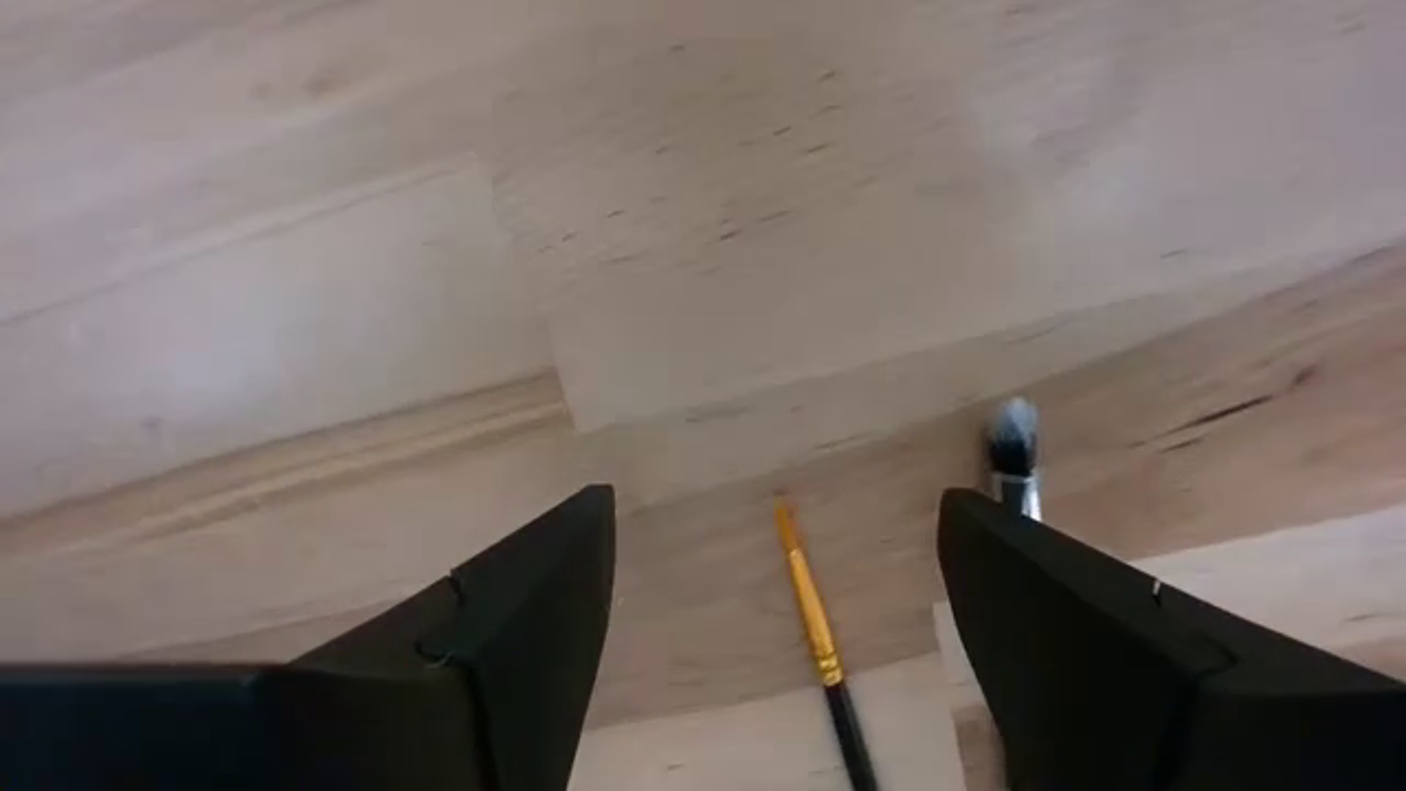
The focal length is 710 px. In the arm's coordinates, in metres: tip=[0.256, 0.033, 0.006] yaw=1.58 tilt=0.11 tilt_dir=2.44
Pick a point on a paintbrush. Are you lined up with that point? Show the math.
Paintbrush: at (807, 596)
Going straight down, the gripper lands at: (768, 511)
Offset right in the image: about 0.008 m
Offset up in the image: about -0.016 m
Image right, in the arm's axes = (cos(yaw), sin(yaw)) = (cos(1.58), sin(1.58)) = (-0.009, 1.000)
Image up, in the arm's axes = (-sin(yaw), cos(yaw)) = (-1.000, -0.009)
Move = offset right * image right + offset up * image up = 0.008 * (-0.009, 1.000) + (-0.016) * (-1.000, -0.009) = (0.016, 0.008) m
Target = tip + move = (0.256, 0.033) + (0.016, 0.008) = (0.272, 0.041) m
Distance to move = sqrt(0.016^2 + 0.008^2) = 0.018 m
Lined up (within 0.02 m)? 0.018 < 0.02, so yes
